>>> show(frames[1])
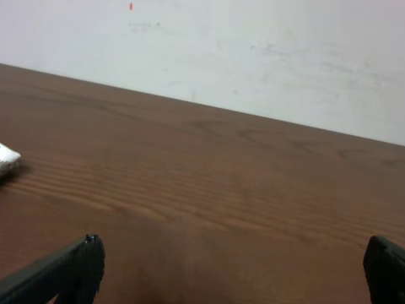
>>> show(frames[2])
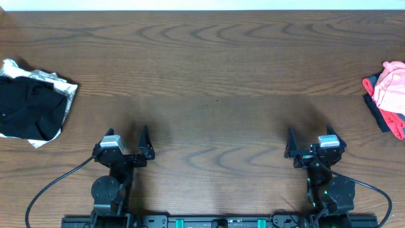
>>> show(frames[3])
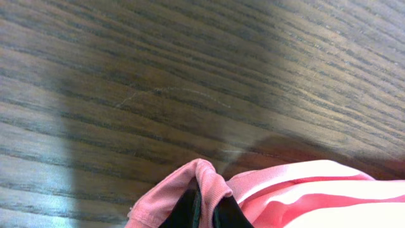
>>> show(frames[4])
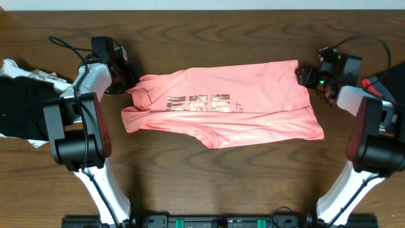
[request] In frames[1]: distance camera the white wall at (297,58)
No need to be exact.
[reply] 55 cm
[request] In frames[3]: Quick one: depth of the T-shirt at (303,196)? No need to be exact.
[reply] 12 cm
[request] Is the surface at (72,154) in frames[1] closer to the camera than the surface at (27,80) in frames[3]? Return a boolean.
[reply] False
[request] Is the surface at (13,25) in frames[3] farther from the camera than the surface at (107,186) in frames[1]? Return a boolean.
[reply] False
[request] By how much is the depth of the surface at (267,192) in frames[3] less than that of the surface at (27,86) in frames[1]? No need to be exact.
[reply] 44 cm
